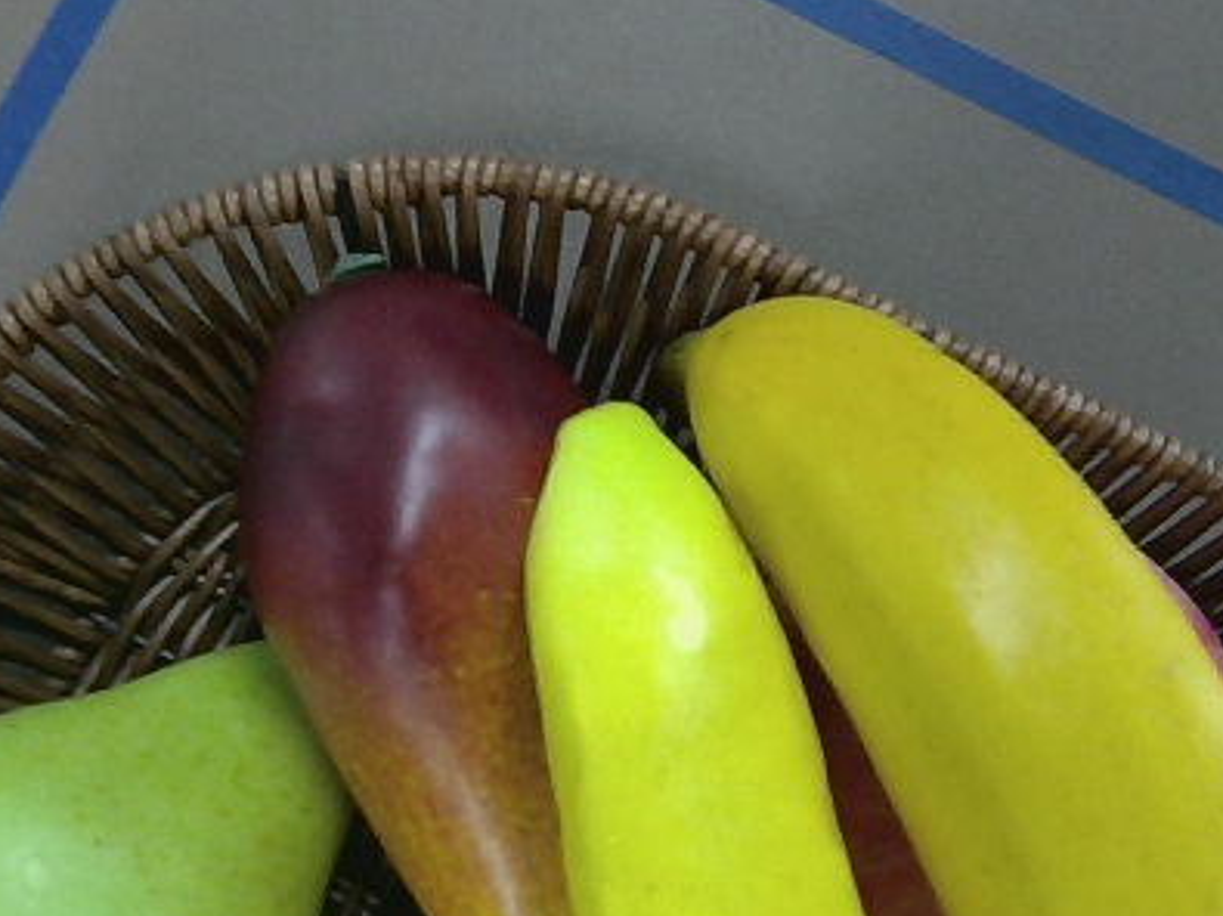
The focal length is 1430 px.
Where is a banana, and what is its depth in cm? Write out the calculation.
Location: (1085, 790)
Edges: (901, 812), (1206, 662)
Size in the image = sqrt((1206 - 901)**2 + (812 - 662)**2) = 340 px
Actual size ~ 4.0 cm
Depth = focal length * actual size / size in the image = 1430 * 4.0 / 340 = 16.8 cm
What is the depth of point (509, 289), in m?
0.254
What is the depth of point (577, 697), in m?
0.180
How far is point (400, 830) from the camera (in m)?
0.212
